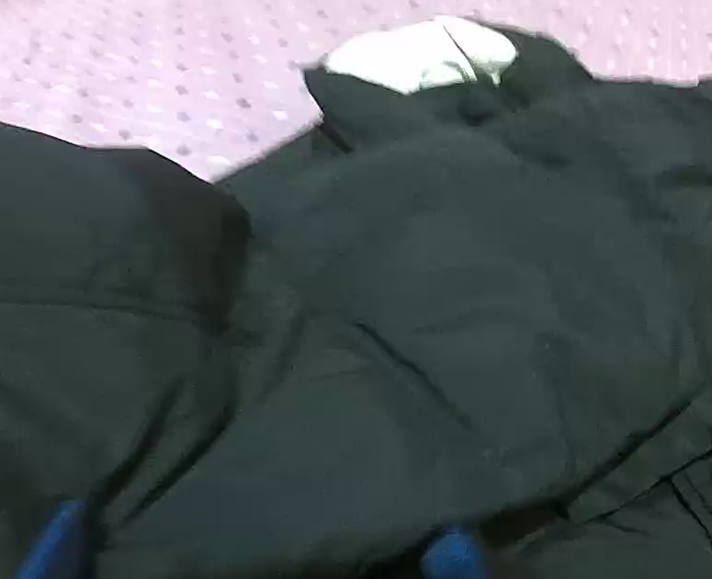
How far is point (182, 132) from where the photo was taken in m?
0.409

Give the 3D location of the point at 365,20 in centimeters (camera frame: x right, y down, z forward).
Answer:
(1.9, -27.0, 53.0)

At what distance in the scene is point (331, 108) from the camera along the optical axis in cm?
30.5

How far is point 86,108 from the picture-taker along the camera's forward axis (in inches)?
18.13

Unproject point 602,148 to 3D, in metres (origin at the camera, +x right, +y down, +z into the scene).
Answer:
(0.104, -0.060, 0.217)

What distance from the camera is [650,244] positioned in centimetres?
18.5

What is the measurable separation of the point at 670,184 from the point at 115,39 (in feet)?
1.966

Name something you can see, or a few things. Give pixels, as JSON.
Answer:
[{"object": "sleeve", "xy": [13, 326]}, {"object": "coat", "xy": [435, 345]}]

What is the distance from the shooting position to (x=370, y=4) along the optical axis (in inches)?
22.13

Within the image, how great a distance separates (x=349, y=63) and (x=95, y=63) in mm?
342

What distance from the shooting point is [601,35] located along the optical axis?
1.648 feet

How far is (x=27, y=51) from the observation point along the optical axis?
60.4 cm

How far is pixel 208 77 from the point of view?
47.1 centimetres

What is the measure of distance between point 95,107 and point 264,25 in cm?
19.6

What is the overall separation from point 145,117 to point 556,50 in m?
0.318
